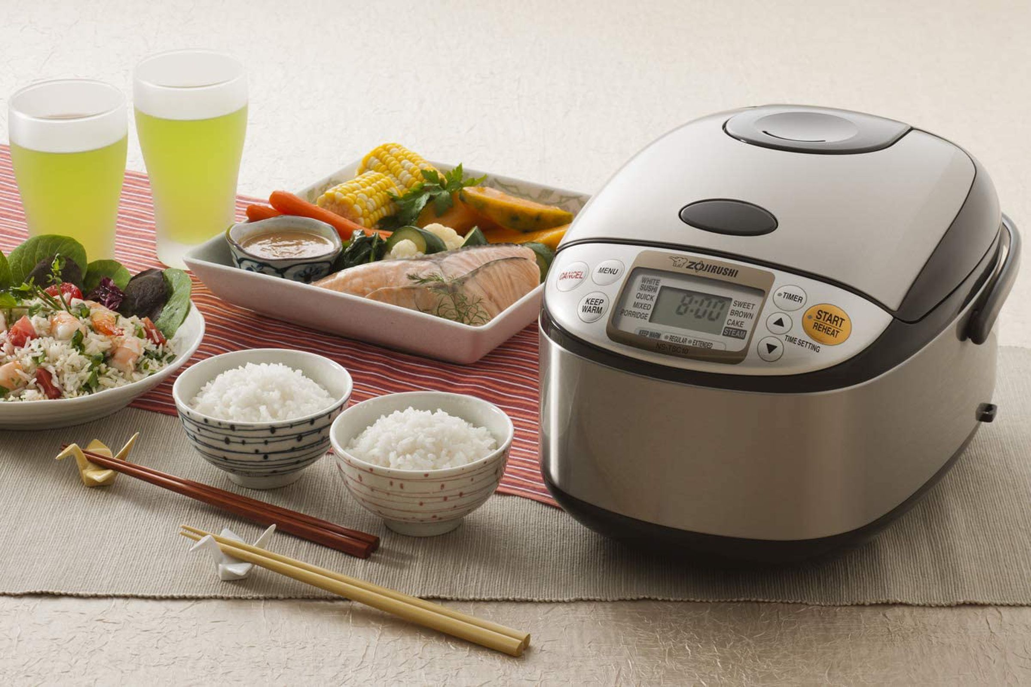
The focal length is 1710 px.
viewer distance to the zojirushi rice cooker seen at [771, 332] - 92.9 cm.
farther of the ceramic serving tray and the dark brown chopstick seen at [261, 504] - The ceramic serving tray.
depth at the salmon fillet - 129.2 cm.
the rice cooker lid camera depth - 97.3 cm.
dist the dark brown chopstick seen at [261, 504] to the ceramic serving tray seen at [367, 309] - 24.4 cm.
the light wooden chopstick seen at [377, 597] distance to camera - 99.6 cm.
